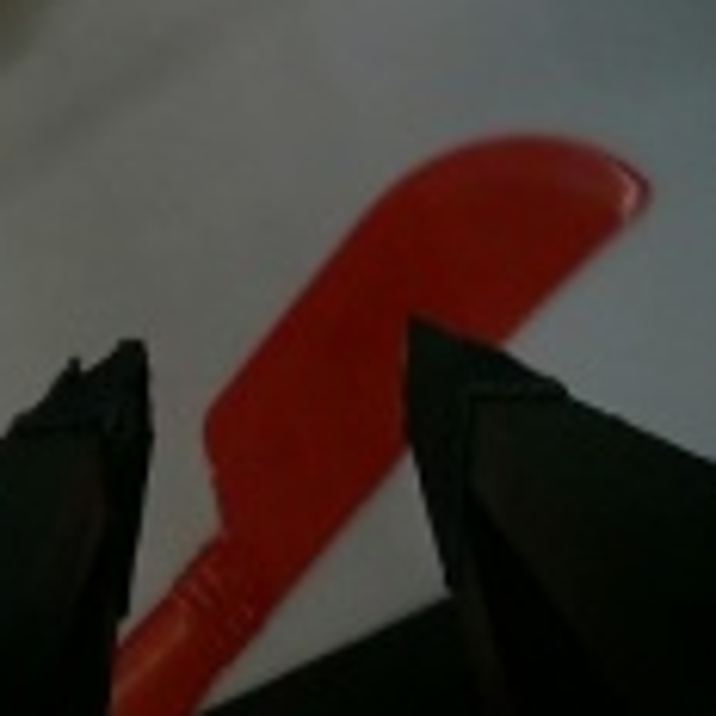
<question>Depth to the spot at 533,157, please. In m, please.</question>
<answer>0.241 m.</answer>
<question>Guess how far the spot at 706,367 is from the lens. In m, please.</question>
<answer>0.245 m.</answer>
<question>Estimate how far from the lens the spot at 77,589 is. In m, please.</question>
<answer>0.098 m.</answer>
